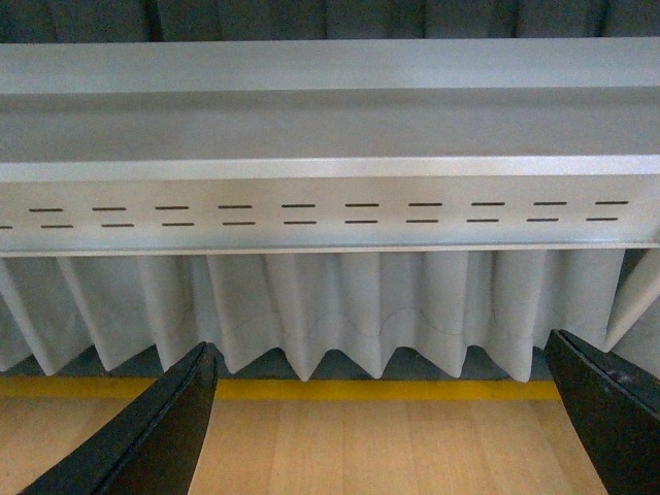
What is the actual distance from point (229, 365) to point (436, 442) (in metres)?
0.381

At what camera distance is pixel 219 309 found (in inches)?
29.33

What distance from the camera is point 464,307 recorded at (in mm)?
753

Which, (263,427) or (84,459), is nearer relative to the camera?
(84,459)

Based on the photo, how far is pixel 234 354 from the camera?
731 millimetres

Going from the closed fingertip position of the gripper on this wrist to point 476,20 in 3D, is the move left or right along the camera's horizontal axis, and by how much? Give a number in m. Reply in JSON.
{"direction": "right", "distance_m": 0.186}

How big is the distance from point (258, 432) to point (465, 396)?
383 mm

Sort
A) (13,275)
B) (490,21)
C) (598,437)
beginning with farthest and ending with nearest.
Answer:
(13,275)
(490,21)
(598,437)

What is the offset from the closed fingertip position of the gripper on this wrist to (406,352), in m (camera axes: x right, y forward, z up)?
(0.142, 0.706, -0.173)

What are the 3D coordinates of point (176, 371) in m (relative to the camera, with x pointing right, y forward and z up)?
(-0.032, 0.085, -0.025)

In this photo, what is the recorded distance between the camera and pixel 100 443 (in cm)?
6.8

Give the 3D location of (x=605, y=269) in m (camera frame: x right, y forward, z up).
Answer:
(0.451, 0.667, -0.028)

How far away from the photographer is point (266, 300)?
0.786m

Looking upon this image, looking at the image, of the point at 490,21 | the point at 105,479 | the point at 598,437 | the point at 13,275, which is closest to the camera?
the point at 105,479

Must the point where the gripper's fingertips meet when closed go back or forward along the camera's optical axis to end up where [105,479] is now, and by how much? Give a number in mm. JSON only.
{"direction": "back", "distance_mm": 38}

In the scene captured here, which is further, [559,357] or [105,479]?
[559,357]

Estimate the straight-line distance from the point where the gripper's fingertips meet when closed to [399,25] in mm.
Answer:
570

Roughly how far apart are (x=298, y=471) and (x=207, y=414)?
0.658 m

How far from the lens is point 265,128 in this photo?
0.476 meters

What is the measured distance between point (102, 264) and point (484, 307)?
0.708 meters

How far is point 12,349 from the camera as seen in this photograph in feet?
2.362

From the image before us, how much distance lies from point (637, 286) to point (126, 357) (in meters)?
0.872

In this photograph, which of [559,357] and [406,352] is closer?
[559,357]

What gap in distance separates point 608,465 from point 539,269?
651 millimetres

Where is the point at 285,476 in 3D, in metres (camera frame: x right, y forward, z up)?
(-0.072, 0.651, -0.359)

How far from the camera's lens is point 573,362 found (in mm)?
89

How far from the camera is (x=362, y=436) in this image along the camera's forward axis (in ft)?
2.334
